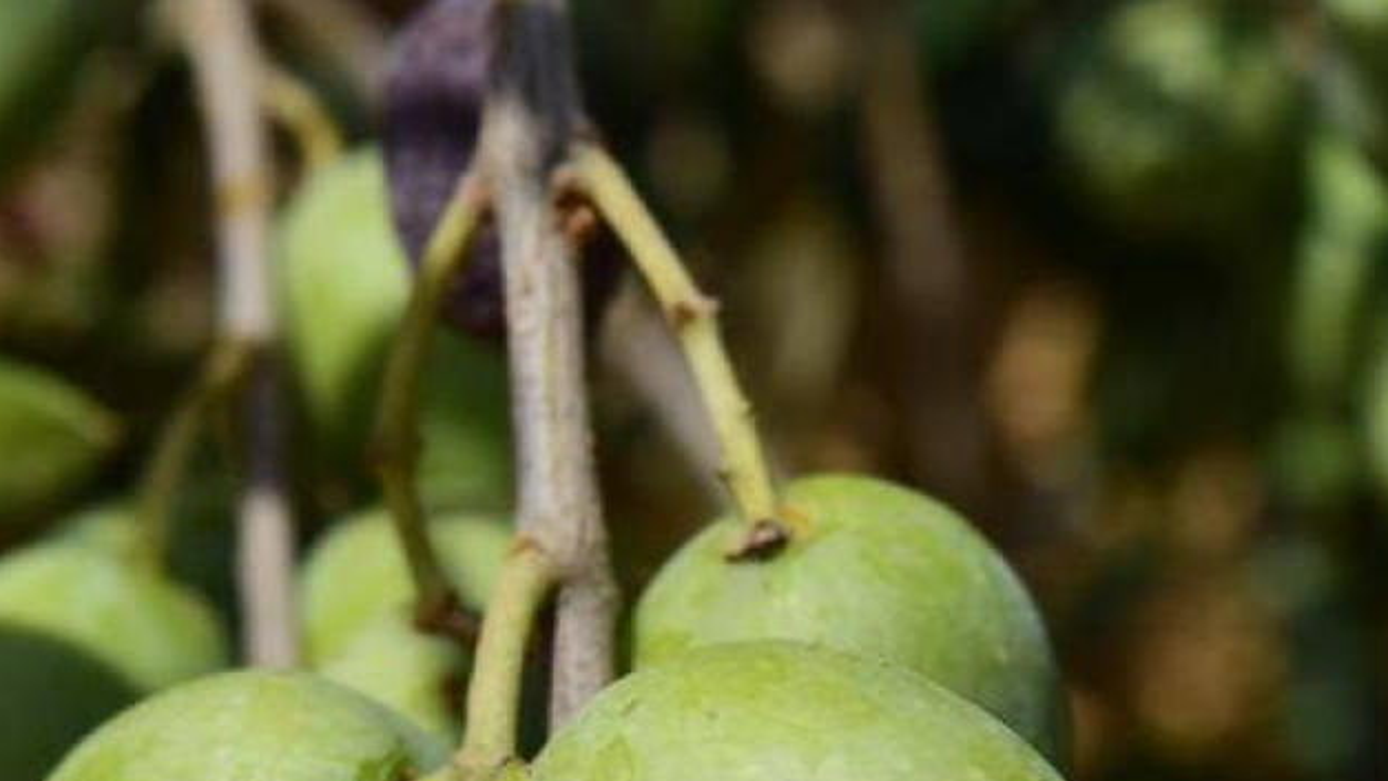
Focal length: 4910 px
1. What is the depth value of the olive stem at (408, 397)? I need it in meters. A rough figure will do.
That's 0.23 meters.
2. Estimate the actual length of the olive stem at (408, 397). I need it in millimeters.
21 millimeters.
